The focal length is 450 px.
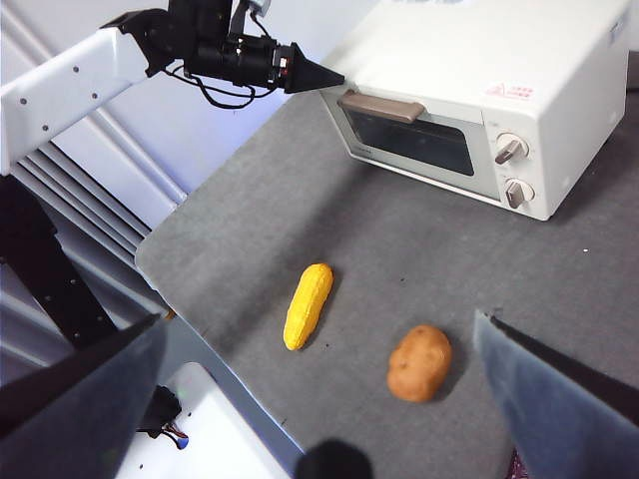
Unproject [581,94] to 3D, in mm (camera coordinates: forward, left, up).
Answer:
(496, -279, 158)

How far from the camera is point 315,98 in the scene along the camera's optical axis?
3.309ft

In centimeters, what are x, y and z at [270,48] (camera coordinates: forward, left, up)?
(56.6, 7.2, 23.8)

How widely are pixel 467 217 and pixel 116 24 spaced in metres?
0.502

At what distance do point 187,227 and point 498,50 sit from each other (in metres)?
0.652

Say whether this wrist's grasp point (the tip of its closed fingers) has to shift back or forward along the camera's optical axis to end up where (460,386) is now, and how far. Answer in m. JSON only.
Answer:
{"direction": "forward", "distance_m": 0.387}

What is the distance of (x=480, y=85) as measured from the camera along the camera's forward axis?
50.3 cm

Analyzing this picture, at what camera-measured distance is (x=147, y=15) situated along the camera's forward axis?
501 millimetres

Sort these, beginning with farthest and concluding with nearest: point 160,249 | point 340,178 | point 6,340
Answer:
point 6,340 > point 160,249 > point 340,178

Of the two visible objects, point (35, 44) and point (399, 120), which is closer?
point (399, 120)

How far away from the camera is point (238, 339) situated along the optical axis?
69.4 centimetres

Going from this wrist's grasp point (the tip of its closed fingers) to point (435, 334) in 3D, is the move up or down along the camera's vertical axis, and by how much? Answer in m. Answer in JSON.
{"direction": "down", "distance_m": 0.086}

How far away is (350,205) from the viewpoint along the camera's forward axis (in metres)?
0.764

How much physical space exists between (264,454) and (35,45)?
147.1 centimetres

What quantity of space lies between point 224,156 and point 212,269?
0.974 meters

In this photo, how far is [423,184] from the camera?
723mm

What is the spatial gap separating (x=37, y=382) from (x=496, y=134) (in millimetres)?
511

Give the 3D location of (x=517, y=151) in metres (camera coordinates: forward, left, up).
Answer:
(0.498, -0.209, 0.096)

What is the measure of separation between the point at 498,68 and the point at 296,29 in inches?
35.82

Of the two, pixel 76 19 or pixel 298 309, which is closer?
pixel 298 309

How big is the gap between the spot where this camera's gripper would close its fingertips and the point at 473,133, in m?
0.459

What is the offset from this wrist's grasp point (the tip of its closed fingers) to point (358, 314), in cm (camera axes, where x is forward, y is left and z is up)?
(49.7, -4.4, -8.2)

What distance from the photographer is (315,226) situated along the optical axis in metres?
0.771

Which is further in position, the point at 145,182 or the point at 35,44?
the point at 145,182

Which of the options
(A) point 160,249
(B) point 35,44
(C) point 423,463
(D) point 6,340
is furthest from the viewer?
(D) point 6,340

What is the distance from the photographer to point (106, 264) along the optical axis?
158.8cm

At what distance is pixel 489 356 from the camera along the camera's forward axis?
0.343ft
